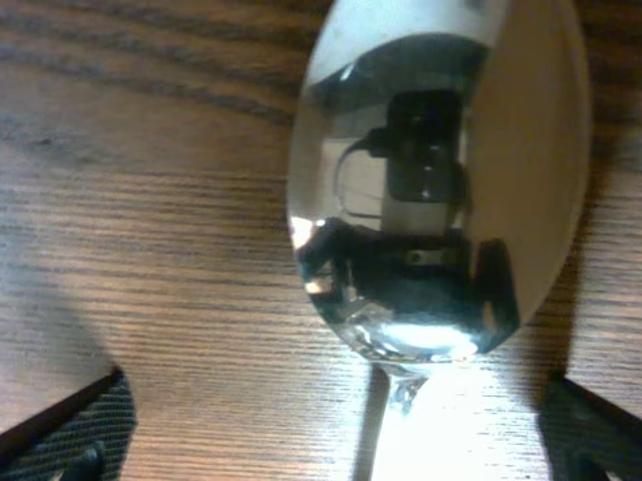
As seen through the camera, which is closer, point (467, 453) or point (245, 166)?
point (245, 166)

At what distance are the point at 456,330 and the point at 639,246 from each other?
0.039 meters

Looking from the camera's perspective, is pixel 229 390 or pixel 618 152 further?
pixel 229 390

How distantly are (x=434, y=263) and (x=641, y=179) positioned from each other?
0.039 m

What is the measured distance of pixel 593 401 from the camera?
0.255 feet

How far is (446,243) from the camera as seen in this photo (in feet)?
0.205

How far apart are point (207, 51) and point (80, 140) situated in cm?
2.6

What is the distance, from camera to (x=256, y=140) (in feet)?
0.224

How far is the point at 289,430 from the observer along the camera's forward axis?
10.3 centimetres

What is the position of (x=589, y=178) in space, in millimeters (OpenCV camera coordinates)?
(44, -10, 69)

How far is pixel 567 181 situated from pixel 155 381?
8.9 centimetres

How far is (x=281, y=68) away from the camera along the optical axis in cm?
6.3

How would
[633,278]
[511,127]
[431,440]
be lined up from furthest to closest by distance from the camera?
[431,440], [633,278], [511,127]

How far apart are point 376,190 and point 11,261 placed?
0.069 m

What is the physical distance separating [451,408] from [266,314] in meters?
0.048

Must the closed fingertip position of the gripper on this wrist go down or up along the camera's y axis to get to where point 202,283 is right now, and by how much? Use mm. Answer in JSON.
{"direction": "up", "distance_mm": 26}

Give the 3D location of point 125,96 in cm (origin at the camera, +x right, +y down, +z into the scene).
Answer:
(-2.9, -2.2, 6.5)

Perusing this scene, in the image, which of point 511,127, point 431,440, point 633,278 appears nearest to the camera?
point 511,127

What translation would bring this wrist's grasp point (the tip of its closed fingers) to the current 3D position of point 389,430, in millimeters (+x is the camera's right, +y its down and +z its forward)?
(14, 10, 7)

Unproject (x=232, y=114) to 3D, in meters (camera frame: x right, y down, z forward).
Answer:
(-0.013, -0.019, 0.066)

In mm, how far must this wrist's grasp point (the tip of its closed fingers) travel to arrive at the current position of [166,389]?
36

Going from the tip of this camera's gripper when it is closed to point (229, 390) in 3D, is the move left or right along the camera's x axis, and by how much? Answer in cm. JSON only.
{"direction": "left", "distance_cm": 2.2}

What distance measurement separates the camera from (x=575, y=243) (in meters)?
0.076

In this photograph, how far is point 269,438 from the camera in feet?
0.342

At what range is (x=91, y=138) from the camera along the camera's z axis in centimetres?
6.9

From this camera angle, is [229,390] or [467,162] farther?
[229,390]

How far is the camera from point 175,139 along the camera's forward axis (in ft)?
0.225
